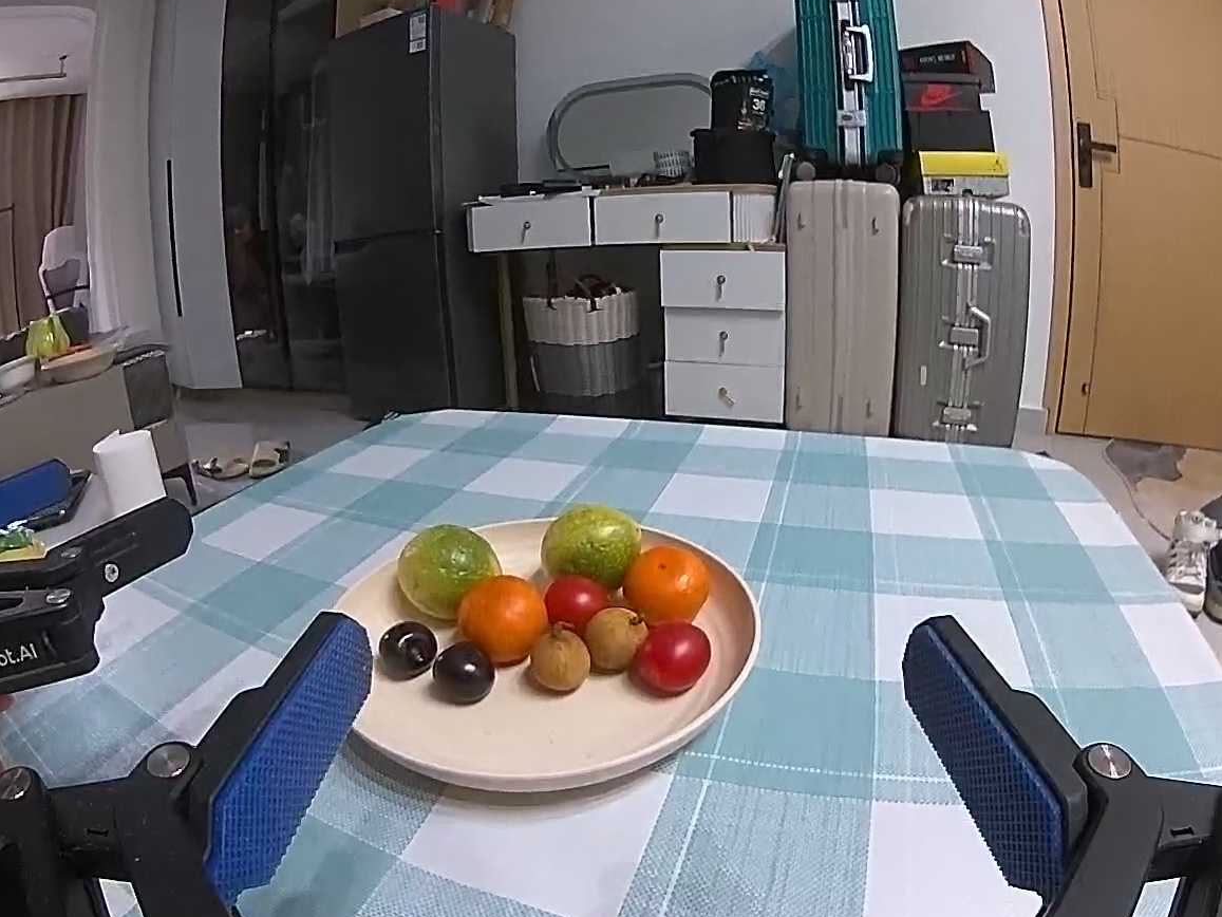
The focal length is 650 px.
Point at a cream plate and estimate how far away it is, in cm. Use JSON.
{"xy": [522, 735], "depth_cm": 23.7}
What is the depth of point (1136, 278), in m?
1.635
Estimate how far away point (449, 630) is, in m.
0.305
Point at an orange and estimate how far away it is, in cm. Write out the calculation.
Pixel: (504, 616)
Endpoints: (473, 587), (534, 643)
Span in the image = √((534 − 473)² + (643 − 587)²) = 83 px
True span ≈ 3.7 cm
Depth = focal length × true span ÷ span in the image = 650 × 3.7 ÷ 83 = 29.0 cm
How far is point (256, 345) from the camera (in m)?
2.510
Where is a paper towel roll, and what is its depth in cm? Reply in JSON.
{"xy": [129, 468], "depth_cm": 51.4}
